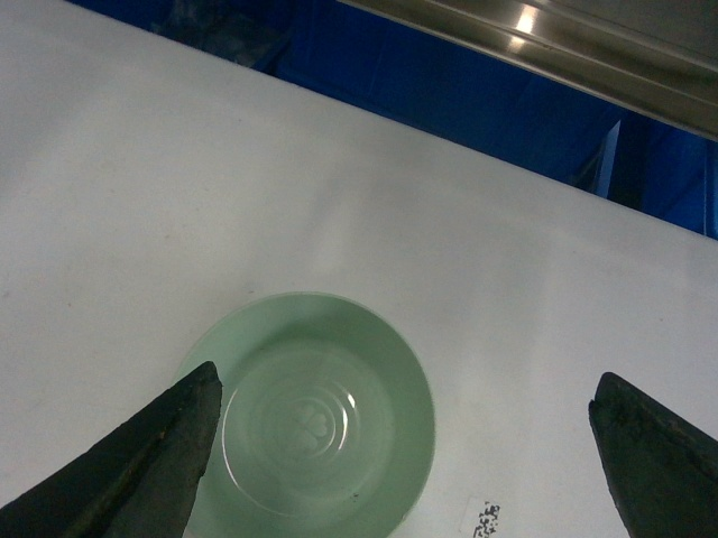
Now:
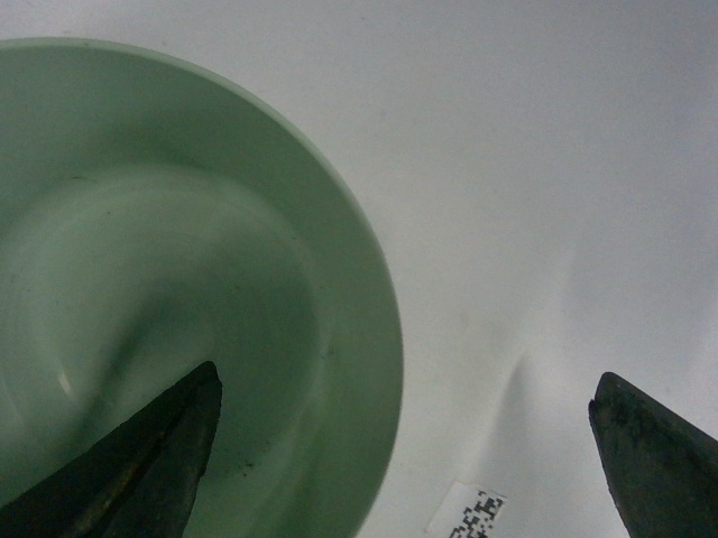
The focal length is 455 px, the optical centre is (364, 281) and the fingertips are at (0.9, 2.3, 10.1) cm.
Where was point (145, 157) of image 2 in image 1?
[298, 335]
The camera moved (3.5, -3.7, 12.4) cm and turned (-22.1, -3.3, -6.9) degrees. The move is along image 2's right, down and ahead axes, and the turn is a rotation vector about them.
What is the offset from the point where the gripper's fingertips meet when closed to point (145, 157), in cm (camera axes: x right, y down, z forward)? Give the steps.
In image 1: (298, 335)
Lens distortion: small
Corrected for the turn = (298, 335) rotated by (22.1, 3.3, 6.9) degrees = (328, 150)
Shift in x = 328 − 145 = 183 px
Pixels from centre = 328 − 364 = -36 px
Depth = (focal length × move right − pixels from centre × move ahead) / shift = (455 × 3.5 − (-36) × 12.4) / 183 = (1592.5 − (-446.4)) / 183 = 2038.9 / 183 = 11.1 cm
Right of the camera = (x − centre x) × depth / focal length = (145 − 364) × 11.1 / 455 = -5.3 cm
Down from the camera = (y − centre y) × depth / focal length = (157 − 281) × 11.1 / 455 = -3.0 cm
From the fingertips = (right, down, depth) − fingertips = (-5.3, -3.0, 11.1) − (0.9, 2.3, 10.1) = (-6.2, -5.3, 1.0) cm
If I closed now, would that point be between the fingertips? no
